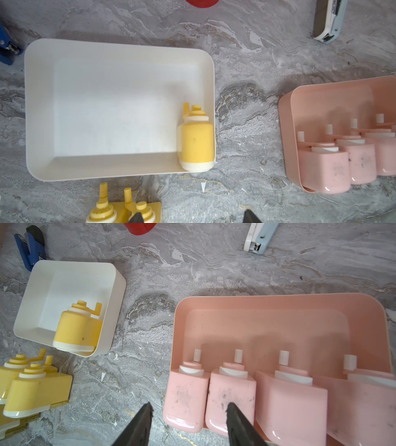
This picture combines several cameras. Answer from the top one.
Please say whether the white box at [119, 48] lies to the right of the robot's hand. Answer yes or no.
No.

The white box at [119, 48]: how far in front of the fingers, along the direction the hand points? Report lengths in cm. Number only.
19.4

